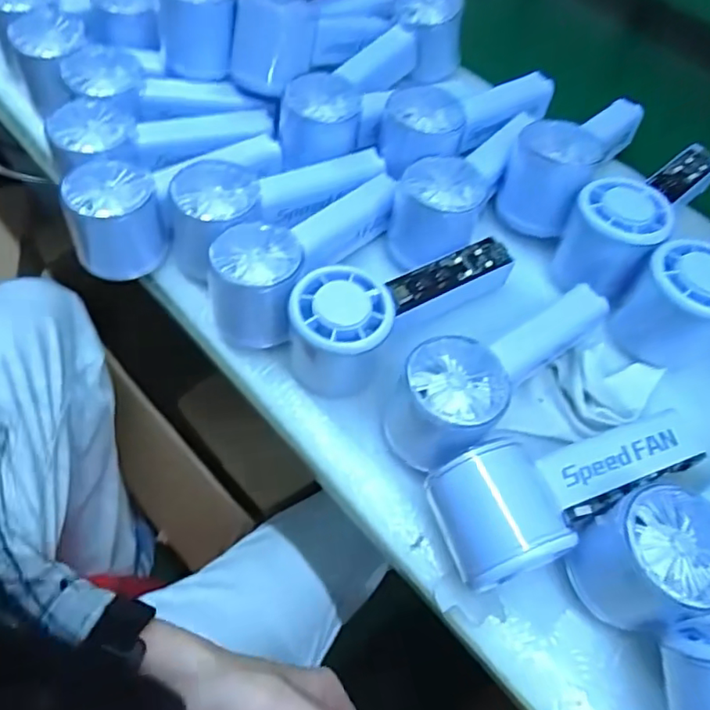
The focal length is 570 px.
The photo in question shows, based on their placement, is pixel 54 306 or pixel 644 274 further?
pixel 54 306

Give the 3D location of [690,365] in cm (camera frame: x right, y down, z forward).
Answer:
(20.4, 0.6, 34.7)

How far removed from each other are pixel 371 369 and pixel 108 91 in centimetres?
27.0

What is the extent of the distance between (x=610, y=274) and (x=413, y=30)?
0.241 m

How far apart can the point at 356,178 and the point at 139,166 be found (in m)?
0.143

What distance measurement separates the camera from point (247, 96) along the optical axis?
1.394ft

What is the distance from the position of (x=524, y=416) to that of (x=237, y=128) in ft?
0.934

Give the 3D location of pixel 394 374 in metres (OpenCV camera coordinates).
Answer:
(0.023, 0.012, 0.338)

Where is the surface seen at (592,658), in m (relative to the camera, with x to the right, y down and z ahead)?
(0.118, 0.150, 0.282)

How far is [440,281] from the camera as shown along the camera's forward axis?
0.349m

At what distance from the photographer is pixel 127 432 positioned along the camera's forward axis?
2.430ft

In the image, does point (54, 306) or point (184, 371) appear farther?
point (184, 371)

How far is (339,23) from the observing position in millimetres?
448

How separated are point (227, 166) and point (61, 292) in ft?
1.129

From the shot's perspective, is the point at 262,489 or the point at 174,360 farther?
the point at 262,489

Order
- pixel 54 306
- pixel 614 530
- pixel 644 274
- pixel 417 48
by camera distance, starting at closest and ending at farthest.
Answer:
pixel 614 530 < pixel 644 274 < pixel 417 48 < pixel 54 306

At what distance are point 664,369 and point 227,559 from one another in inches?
14.98

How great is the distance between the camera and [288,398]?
351 mm

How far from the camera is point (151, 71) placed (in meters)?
0.428

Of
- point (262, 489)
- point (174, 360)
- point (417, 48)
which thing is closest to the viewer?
point (417, 48)

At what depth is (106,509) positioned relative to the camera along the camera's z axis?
0.673 meters

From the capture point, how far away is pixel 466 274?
0.352m

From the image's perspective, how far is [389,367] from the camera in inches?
13.35
